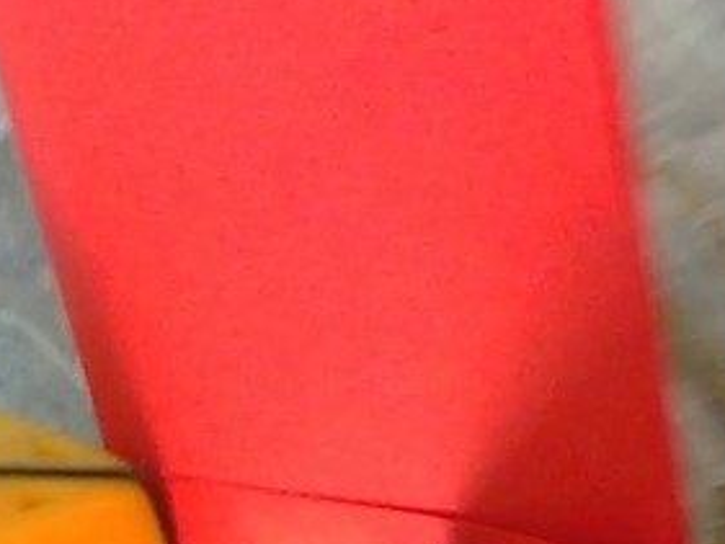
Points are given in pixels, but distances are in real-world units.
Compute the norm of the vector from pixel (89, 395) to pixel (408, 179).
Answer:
83 mm
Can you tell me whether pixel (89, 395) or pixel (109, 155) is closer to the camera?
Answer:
pixel (109, 155)
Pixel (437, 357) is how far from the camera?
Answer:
90 mm
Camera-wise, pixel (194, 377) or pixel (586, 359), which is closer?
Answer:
pixel (586, 359)
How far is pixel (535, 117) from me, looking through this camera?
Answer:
74 mm
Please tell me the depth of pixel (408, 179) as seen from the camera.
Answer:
86 mm
